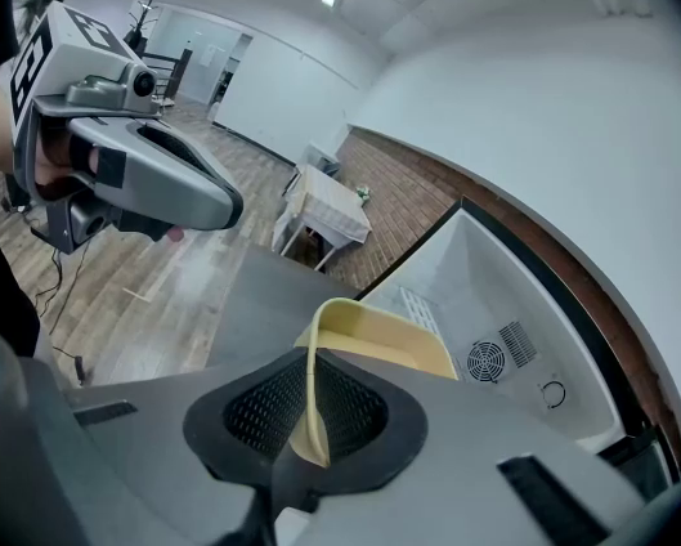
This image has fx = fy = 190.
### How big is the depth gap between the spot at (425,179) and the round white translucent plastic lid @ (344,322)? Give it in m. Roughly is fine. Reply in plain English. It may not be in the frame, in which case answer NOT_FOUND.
NOT_FOUND

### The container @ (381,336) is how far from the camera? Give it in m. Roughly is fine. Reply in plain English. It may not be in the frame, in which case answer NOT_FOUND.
0.2 metres.

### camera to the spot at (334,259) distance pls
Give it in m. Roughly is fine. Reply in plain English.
Close to 1.8 metres.

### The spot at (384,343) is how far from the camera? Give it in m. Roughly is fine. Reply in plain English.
0.2 metres.

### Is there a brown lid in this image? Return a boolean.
false

